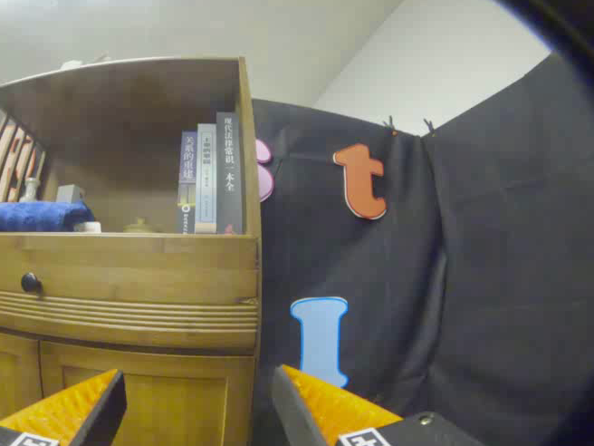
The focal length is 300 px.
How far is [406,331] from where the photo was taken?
0.859m

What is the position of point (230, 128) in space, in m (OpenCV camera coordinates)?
(-0.112, -0.202, 0.509)

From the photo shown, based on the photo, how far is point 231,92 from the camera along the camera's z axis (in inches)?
22.26

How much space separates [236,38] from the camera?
1.752m

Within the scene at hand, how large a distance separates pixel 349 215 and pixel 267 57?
1861 millimetres

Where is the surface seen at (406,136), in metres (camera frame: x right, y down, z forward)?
(0.490, -0.410, 1.140)

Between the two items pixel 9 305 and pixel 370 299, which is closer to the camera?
pixel 9 305

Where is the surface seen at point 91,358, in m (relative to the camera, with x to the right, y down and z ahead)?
(-0.228, 0.182, 0.240)

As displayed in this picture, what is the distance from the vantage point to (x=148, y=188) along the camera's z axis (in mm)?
667

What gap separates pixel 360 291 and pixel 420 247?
0.303 meters

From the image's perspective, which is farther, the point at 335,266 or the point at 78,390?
the point at 335,266

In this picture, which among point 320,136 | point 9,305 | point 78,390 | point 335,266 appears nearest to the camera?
point 78,390

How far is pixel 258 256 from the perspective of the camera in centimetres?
35.1

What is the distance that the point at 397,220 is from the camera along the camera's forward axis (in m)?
0.967

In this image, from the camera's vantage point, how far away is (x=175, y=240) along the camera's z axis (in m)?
0.318

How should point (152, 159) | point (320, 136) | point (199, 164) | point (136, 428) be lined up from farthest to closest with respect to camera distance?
point (320, 136), point (152, 159), point (199, 164), point (136, 428)

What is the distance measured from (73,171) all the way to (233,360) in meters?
0.710

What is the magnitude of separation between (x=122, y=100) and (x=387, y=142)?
92.4cm

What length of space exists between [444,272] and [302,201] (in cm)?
59.1

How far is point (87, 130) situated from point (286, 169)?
0.585m

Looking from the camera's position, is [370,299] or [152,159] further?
[370,299]

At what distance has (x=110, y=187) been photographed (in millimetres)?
634

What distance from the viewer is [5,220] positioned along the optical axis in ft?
0.810
